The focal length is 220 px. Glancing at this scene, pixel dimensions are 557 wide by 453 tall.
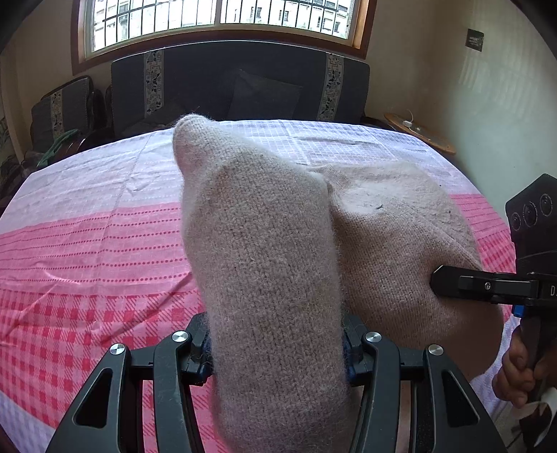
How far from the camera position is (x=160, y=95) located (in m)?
0.92

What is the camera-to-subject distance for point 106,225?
226mm

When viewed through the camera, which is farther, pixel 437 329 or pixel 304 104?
pixel 304 104

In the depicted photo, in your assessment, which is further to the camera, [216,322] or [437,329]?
[437,329]

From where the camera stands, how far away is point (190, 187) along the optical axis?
107 millimetres

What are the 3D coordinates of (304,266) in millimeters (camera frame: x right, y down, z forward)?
(10, 16, 86)

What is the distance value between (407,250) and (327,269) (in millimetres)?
73

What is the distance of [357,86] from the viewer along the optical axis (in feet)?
3.65

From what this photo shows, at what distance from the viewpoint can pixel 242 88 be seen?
96.0 cm

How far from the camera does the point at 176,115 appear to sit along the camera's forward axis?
0.99m

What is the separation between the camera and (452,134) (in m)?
1.17

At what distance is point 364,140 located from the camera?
0.49m

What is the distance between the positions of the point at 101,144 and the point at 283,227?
49.40 inches

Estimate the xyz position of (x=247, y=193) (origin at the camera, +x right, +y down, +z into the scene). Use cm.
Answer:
(-1.4, -1.4, 9.4)

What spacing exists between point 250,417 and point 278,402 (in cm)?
1.3

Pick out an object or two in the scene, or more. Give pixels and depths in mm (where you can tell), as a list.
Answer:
- window [221,15]
- beige knitted garment [267,251]: 85 mm
- dark sofa [239,86]: 959 mm
- round wooden tray [435,140]: 1048 mm

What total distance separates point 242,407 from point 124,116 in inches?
54.92

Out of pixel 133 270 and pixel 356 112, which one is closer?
pixel 133 270
